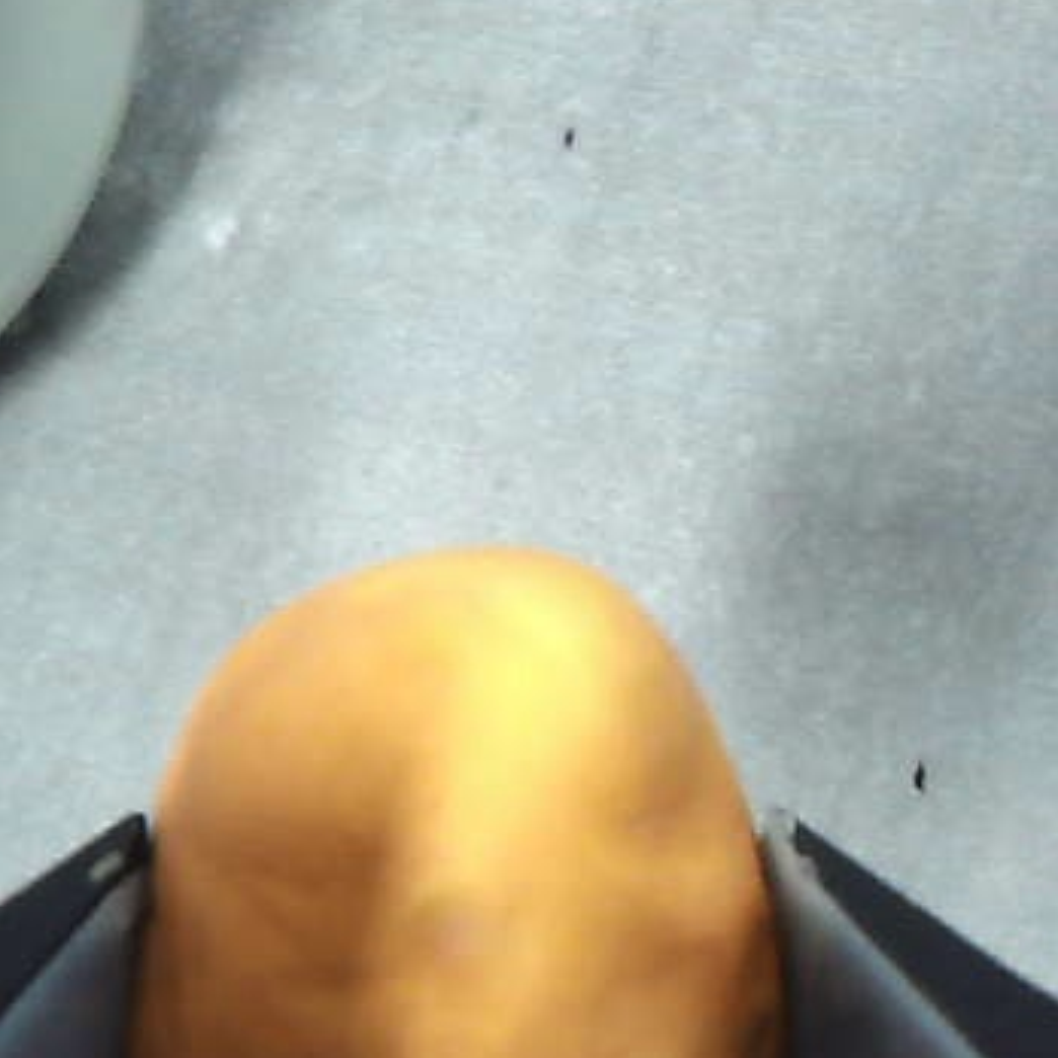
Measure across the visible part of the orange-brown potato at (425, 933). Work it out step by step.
Actual size: about 5.3 cm
Edges: (147, 933), (773, 933)
Apparent size = 773 - 147 = 626 px
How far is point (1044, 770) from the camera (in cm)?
28.6
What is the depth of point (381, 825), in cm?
10.0
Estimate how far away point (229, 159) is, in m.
0.34
